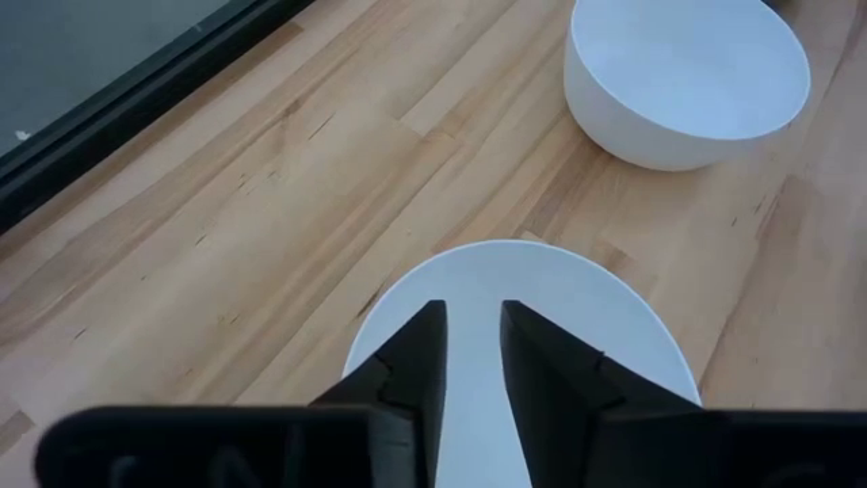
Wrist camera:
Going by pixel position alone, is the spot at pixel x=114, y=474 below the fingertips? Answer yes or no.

Yes.

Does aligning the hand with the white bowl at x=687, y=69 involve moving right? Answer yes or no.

Yes.

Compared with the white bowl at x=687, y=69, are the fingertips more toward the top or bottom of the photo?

Bottom.

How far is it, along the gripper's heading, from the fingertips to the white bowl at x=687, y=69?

Roughly 27.4cm.

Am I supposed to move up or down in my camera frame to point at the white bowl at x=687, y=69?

Up.

